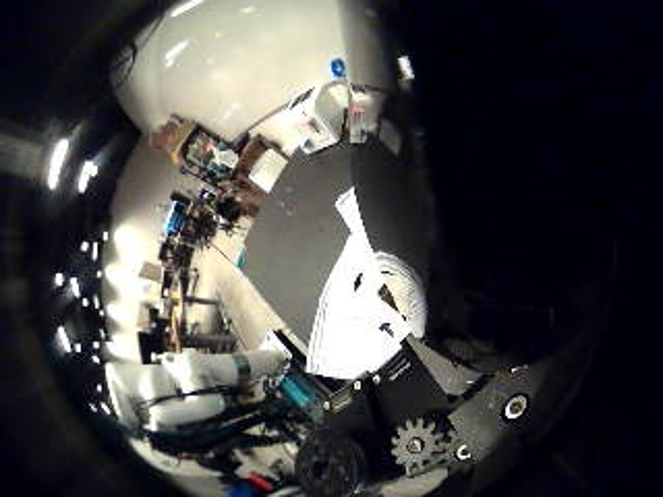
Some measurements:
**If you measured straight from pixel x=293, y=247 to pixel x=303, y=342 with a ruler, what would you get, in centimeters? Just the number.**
26.7

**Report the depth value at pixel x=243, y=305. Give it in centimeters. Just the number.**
181.0

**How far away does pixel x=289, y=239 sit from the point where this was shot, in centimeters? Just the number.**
49.0

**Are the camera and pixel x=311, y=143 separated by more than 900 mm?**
No.

